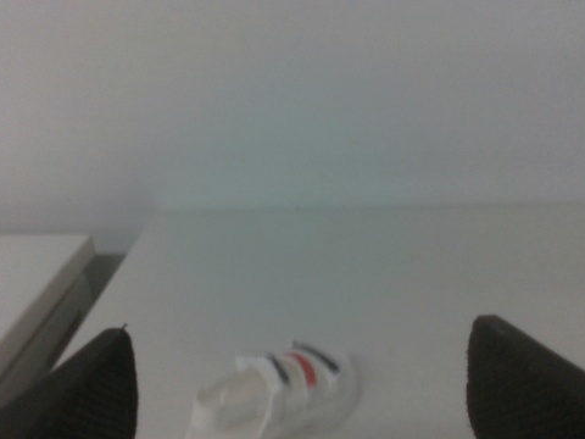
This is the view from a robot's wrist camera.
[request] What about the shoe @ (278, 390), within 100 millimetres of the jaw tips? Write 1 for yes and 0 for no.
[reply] 0
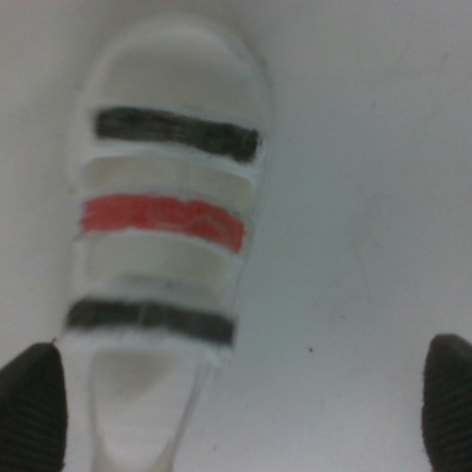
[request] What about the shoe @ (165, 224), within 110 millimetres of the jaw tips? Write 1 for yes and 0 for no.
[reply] 1
